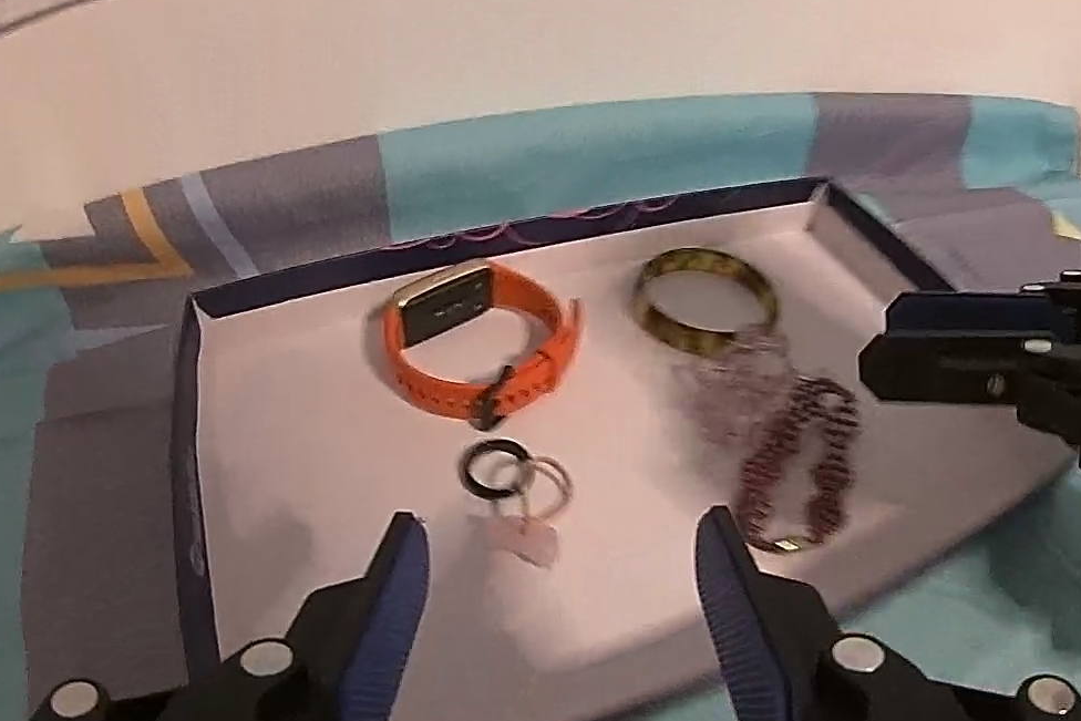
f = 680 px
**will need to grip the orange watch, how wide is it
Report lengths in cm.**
6.7 centimeters

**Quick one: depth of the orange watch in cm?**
24.8 centimeters

